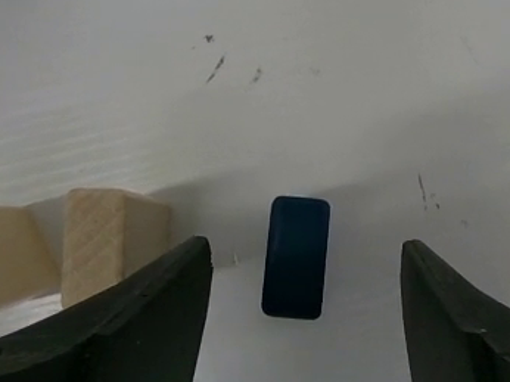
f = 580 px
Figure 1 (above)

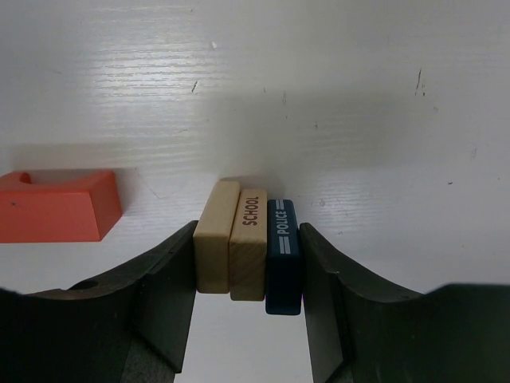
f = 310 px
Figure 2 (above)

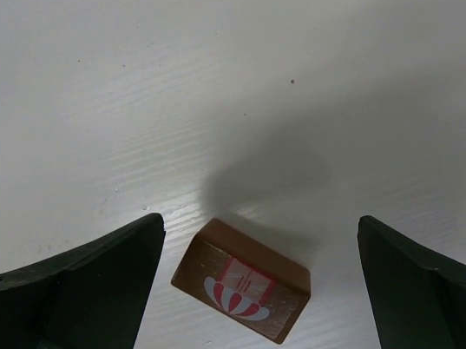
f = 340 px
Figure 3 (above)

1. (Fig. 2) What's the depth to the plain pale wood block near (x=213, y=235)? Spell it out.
twelve centimetres
